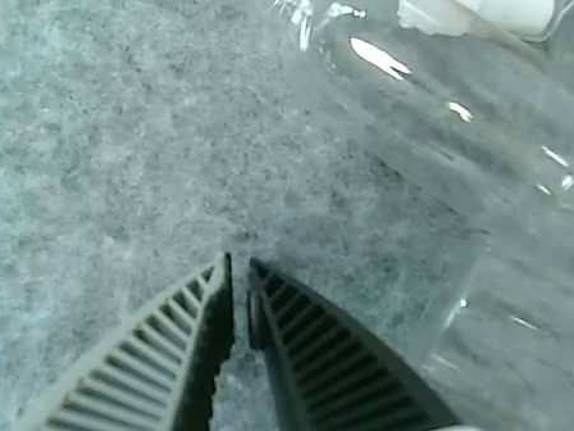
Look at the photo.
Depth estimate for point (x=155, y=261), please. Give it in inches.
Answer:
Roughly 6.1 in.
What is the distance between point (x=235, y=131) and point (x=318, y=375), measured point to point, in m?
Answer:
Estimated: 0.084 m.
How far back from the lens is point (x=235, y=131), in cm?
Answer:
Depth: 16.1 cm.
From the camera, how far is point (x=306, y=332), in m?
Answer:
It's 0.109 m away.
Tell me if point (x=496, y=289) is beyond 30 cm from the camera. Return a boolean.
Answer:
False
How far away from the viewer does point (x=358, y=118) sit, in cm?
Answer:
The depth is 16.1 cm.
